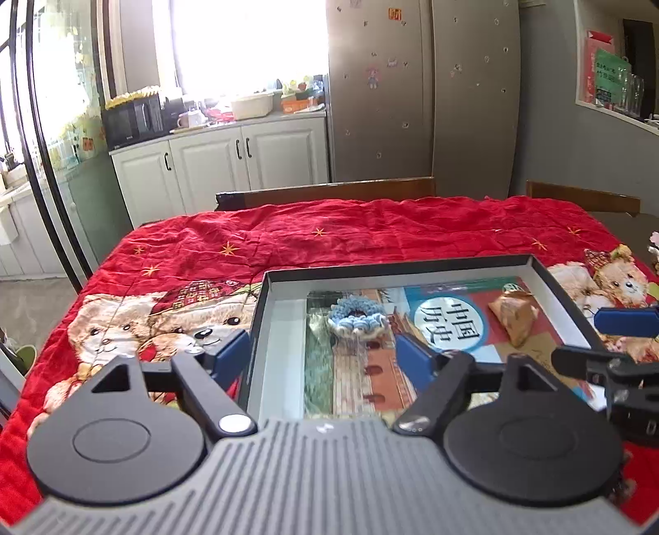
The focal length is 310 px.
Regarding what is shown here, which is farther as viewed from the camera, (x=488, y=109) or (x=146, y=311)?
(x=488, y=109)

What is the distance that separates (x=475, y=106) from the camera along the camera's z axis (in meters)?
1.14

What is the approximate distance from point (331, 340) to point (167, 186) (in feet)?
5.84

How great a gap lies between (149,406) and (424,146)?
1.40 meters

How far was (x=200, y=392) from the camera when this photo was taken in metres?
0.07

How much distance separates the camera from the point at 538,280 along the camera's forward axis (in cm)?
30.4

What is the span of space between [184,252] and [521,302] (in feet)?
1.44

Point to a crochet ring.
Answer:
(356, 319)

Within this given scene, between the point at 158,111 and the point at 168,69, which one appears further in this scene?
the point at 168,69

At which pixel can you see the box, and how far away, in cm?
(264, 329), 28.1 cm

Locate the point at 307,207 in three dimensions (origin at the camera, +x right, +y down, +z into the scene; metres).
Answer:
(-0.033, -0.094, 0.524)

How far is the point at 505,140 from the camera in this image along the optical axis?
1.22 meters

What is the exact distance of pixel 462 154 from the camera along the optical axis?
4.145 ft

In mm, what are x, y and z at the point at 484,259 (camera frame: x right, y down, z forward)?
(183, -2, 322)

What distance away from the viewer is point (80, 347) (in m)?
0.27

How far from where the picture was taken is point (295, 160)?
1.64 metres

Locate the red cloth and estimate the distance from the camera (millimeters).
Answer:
(330, 231), 454 millimeters

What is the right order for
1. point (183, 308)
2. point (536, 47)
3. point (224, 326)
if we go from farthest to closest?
point (536, 47) → point (183, 308) → point (224, 326)

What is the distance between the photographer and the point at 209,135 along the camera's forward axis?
152.5 cm

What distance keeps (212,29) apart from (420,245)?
6.953 feet
